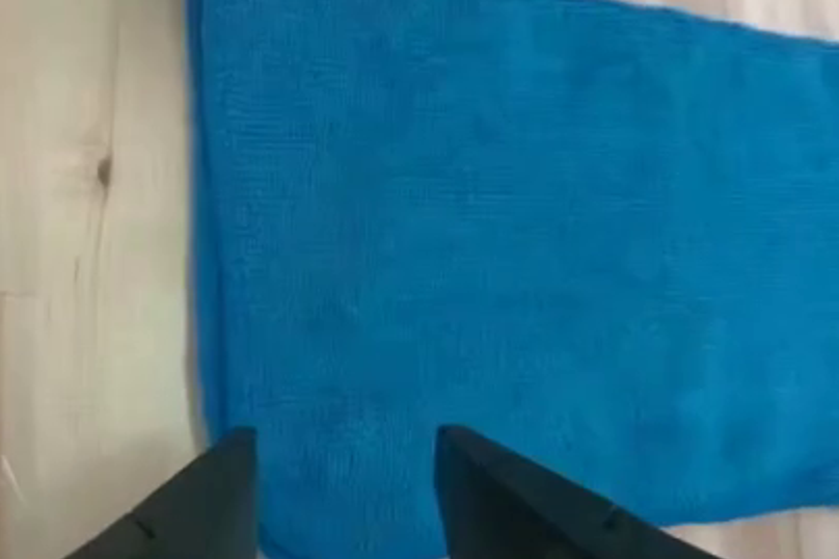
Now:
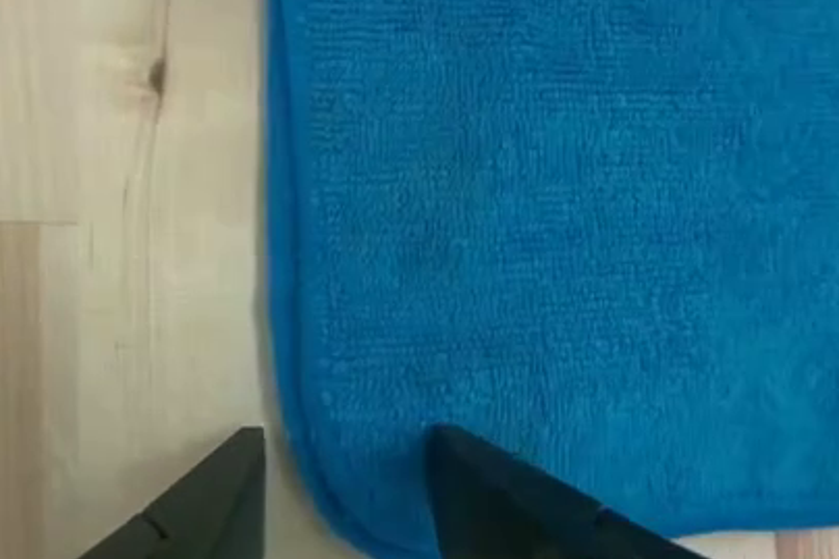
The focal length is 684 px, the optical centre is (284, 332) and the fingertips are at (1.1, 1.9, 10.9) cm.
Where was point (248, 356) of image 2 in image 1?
[180, 404]
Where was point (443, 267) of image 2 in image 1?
[338, 328]
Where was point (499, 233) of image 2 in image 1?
[381, 302]
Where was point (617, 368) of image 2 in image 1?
[476, 408]
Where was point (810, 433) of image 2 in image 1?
[620, 455]
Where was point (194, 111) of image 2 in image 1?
[135, 201]
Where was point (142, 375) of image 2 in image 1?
[90, 422]
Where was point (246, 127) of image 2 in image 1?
[178, 215]
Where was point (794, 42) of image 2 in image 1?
[596, 157]
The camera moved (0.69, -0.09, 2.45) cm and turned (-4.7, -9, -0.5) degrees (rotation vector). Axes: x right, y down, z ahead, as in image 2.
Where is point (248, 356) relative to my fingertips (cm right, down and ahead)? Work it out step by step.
Same point in image 1: (180, 404)
Lens distortion: small
Corrected for the turn = (180, 404) rotated by (4.7, 9, 0.5) degrees = (288, 347)
Disparity in x = 288 - 248 = 40 px
Pixels from centre = 288 - 284 = 4 px
Depth = (focal length * move right - pixels from centre * move ahead) / disparity = (684 * 0.69 - 4 * 2.45) / 40 = (471.96 - 9.8) / 40 = 462.16 / 40 = 11.6 cm
Right of the camera = (x - centre x) * depth / focal length = (248 - 284) * 11.6 / 684 = -0.6 cm
Down from the camera = (y - centre y) * depth / focal length = (356 - 332) * 11.6 / 684 = 0.4 cm
From the fingertips = (right, down, depth) - fingertips = (-0.6, 0.4, 11.6) - (1.1, 1.9, 10.9) = (-1.7, -1.5, 0.7) cm
Between the fingers? maybe
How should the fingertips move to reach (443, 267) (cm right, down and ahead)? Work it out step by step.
Same point in image 1: (338, 328)
Lens distortion: small
Corrected for the turn = (338, 328) rotated by (4.7, 9, 0.5) degrees = (449, 272)
Disparity in x = 449 - 443 = 6 px, too small to triangulate
Depth ~ 11.9 cm
Right of the camera = (x - centre x) * depth / focal length = (443 - 284) * 11.9 / 684 = 2.8 cm
Down from the camera = (y - centre y) * depth / focal length = (267 - 332) * 11.9 / 684 = -1.1 cm
From the fingertips = (right, down, depth) - fingertips = (2.8, -1.1, 11.9) - (1.1, 1.9, 10.9) = (1.7, -3.0, 1.0) cm
Between the fingers? no
